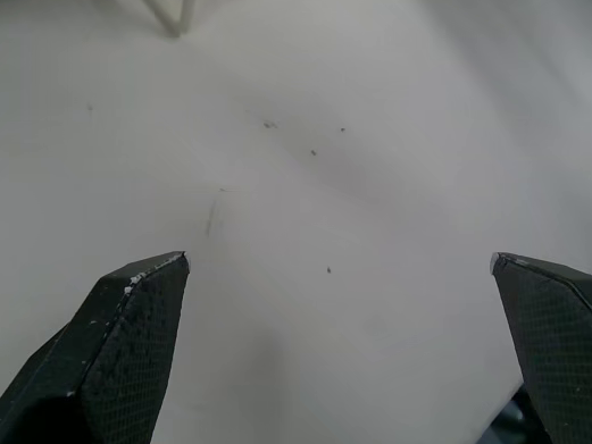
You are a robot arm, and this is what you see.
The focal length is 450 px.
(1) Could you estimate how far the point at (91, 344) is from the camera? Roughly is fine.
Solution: 6cm
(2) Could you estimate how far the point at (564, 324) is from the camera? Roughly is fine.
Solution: 7cm
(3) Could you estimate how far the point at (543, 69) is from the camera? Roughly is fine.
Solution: 26cm
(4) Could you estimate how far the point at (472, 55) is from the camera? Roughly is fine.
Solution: 24cm
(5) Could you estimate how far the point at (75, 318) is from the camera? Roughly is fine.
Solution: 7cm
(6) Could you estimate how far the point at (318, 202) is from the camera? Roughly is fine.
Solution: 17cm
